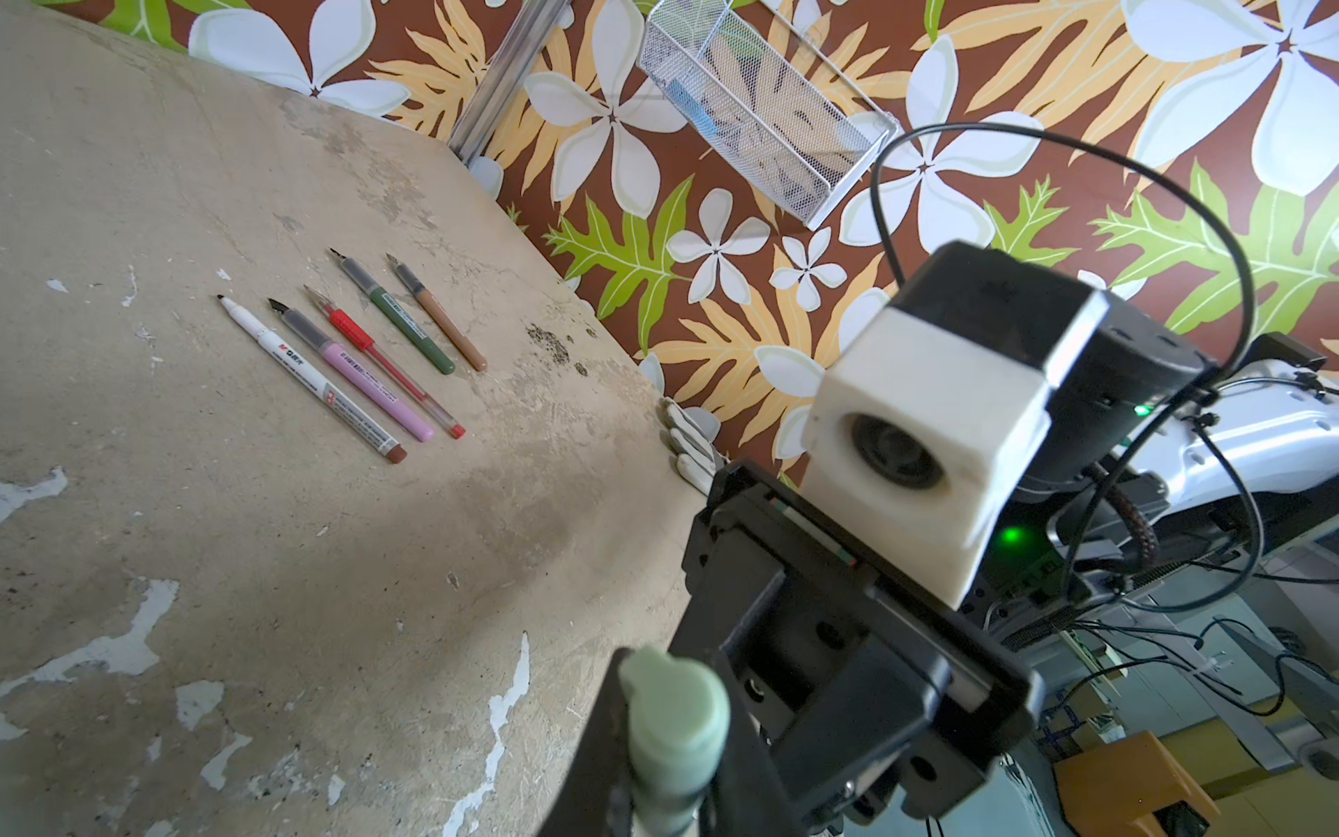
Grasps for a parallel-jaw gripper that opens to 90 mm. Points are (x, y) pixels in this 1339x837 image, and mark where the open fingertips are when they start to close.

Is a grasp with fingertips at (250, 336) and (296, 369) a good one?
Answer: No

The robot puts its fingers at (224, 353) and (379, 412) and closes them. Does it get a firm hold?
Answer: No

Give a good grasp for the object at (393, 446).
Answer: [[250, 359], [296, 347]]

